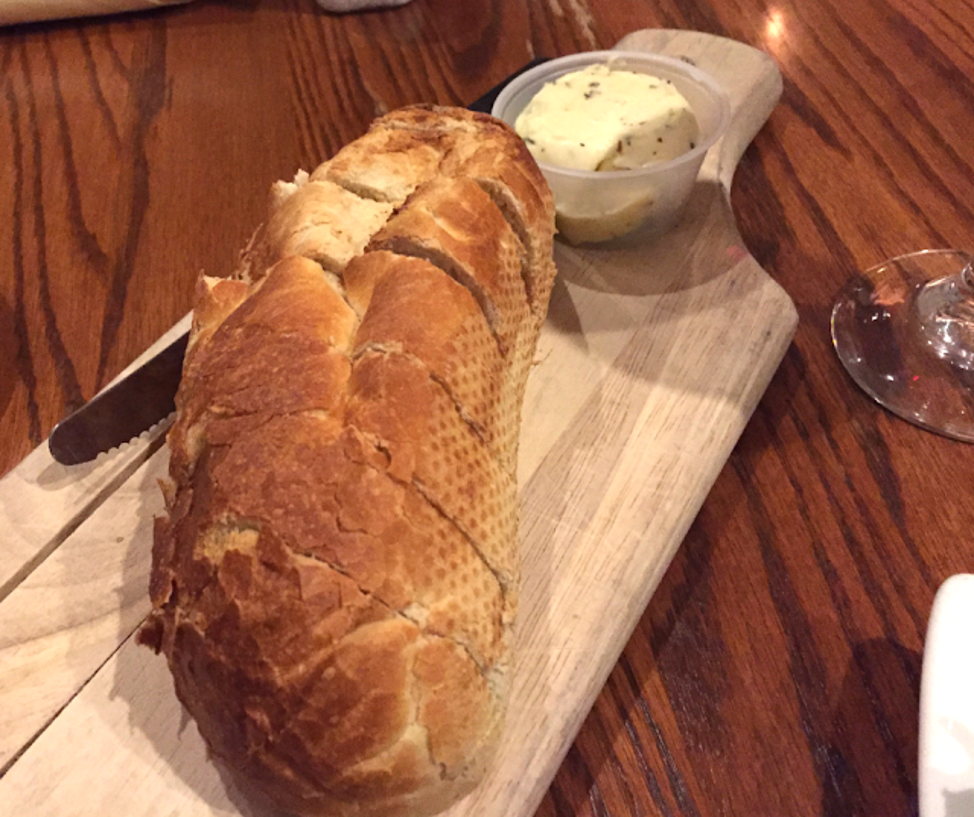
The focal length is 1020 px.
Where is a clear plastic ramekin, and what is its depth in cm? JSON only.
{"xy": [635, 186], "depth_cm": 29.3}
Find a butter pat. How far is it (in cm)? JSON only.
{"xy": [607, 120], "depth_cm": 30.0}
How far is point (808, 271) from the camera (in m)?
0.315
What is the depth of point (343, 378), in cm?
21.3
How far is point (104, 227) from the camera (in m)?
0.335
